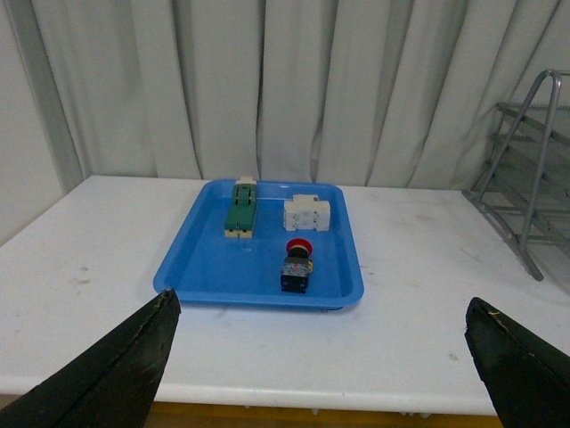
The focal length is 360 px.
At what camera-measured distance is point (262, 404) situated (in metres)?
0.352

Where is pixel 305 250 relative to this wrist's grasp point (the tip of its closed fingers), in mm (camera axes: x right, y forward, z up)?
(20, 399, -22)

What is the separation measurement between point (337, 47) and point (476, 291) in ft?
1.413

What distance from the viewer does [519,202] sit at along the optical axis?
1.894 feet

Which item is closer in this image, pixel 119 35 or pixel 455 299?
pixel 455 299

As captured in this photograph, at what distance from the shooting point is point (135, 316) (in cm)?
8.5

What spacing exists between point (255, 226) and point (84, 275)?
0.265m

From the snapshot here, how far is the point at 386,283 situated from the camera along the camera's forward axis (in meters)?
0.494

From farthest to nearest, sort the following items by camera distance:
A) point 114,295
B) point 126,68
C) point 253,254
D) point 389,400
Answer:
point 126,68 > point 253,254 > point 114,295 > point 389,400

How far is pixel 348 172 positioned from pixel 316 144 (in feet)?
0.287

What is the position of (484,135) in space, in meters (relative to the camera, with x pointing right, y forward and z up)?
(0.375, 0.664, 0.157)

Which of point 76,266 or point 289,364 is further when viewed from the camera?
point 76,266

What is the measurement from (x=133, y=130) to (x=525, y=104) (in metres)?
0.685

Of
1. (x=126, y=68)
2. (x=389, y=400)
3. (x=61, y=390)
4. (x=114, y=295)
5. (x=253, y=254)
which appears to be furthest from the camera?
(x=126, y=68)

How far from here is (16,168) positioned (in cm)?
57.5

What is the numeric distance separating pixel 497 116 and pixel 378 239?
12.80 inches

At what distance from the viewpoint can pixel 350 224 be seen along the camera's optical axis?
22.63 inches

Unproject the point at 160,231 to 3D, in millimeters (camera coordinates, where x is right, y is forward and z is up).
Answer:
(-207, 594, -20)

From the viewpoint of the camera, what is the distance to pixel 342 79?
0.612 m

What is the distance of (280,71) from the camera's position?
0.609 meters

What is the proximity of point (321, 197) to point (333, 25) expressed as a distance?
29.1 centimetres

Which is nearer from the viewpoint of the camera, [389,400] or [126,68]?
[389,400]

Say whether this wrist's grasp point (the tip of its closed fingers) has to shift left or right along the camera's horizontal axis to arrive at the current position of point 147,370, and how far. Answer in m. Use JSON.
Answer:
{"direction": "left", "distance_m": 0.041}

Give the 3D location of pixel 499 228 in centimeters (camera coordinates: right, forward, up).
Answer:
(37.3, 61.4, -1.6)

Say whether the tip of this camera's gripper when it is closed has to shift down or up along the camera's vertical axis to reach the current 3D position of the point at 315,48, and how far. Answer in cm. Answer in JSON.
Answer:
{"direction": "up", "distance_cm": 30.3}

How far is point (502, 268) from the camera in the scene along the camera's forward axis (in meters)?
0.525

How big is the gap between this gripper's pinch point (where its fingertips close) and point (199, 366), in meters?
0.322
